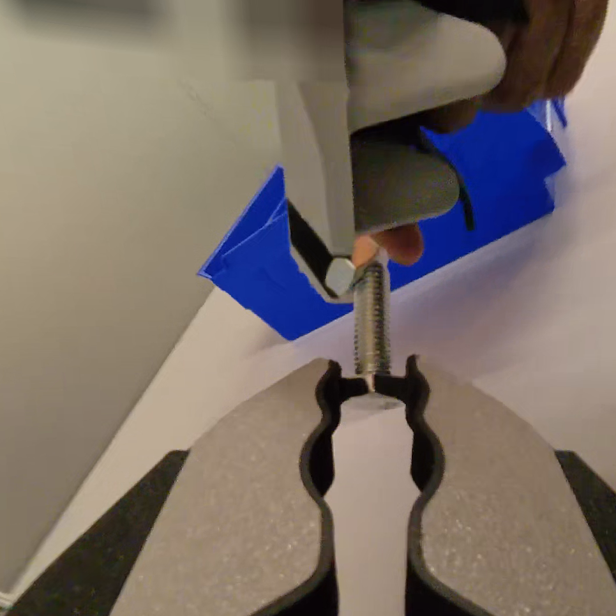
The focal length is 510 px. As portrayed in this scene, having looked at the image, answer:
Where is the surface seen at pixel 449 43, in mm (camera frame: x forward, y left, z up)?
(140, -37, 64)

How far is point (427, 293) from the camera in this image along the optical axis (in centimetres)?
38.3

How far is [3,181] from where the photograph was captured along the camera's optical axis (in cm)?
73.4

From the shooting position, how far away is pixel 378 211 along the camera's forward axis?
0.573ft

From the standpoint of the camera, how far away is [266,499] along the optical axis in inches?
3.22

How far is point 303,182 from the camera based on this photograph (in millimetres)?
131

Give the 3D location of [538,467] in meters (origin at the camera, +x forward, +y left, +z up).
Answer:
(0.085, -0.042, -0.029)

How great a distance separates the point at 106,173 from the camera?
0.859 metres

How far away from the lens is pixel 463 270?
371 mm

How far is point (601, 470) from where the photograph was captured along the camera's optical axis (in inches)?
7.01

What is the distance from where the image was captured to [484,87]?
137 mm

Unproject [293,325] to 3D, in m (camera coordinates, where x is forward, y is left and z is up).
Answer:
(0.481, 0.009, -0.020)
